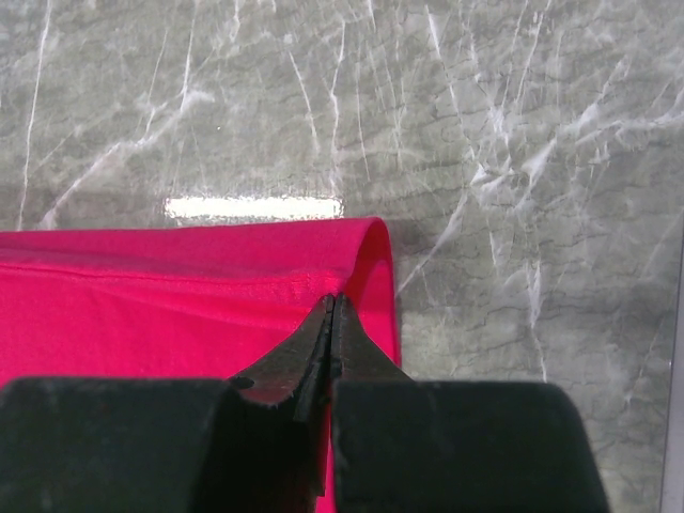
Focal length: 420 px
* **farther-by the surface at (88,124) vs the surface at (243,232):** 59 millimeters
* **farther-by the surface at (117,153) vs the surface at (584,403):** 68 millimeters
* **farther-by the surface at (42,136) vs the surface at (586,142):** 93 millimeters
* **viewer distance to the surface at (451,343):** 213 millimeters
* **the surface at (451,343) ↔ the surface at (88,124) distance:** 263 millimeters
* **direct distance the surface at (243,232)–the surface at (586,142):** 167 millimeters
